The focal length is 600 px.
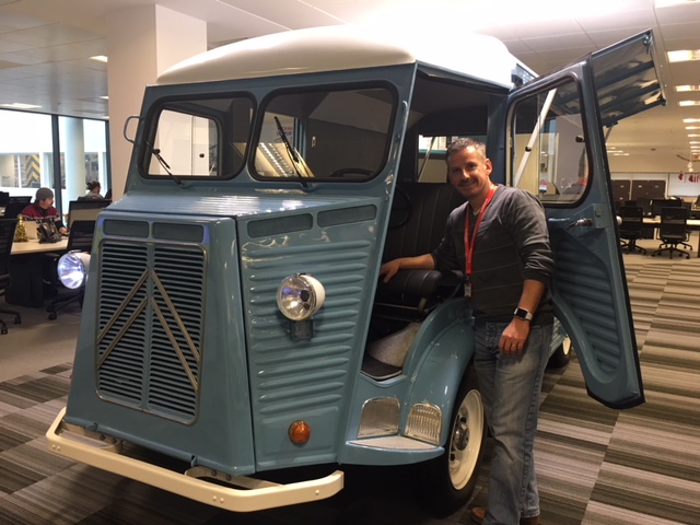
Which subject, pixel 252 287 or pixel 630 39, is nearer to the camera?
pixel 252 287

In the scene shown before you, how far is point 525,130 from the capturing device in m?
3.42

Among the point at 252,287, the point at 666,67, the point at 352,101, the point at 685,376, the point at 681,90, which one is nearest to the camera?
the point at 252,287

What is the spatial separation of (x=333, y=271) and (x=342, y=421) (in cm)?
57

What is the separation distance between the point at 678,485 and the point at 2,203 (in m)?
13.1

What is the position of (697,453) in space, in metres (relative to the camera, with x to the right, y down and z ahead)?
(2.05, 1.13, 3.57)

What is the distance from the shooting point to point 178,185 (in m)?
2.95

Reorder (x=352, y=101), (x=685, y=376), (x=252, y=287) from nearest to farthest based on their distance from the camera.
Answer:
(x=252, y=287)
(x=352, y=101)
(x=685, y=376)

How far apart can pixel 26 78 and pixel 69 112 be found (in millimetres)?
4599

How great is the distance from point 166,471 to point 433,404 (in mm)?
1094

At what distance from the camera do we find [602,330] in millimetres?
2525

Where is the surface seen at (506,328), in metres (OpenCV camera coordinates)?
(0.63, 0.27, 2.42)

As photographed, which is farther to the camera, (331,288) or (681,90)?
(681,90)

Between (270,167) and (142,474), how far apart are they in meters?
1.39

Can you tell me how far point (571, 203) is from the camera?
2.68 metres

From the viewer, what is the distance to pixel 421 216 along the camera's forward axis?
3.60 m

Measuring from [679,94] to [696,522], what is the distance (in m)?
10.5

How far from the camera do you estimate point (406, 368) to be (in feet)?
8.44

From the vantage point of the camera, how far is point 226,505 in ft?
6.56

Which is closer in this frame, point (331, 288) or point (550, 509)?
point (331, 288)

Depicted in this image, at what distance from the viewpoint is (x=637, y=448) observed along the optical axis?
11.8ft

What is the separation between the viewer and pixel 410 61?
2.49 meters

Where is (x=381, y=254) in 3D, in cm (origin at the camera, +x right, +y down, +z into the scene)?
(13, -3, 243)
